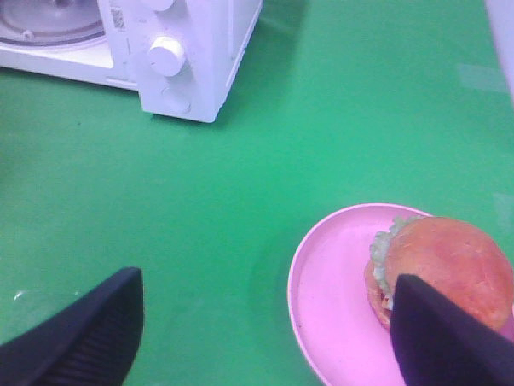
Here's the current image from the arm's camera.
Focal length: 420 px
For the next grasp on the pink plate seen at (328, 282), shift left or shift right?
right
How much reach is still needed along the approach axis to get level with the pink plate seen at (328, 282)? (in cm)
24.8
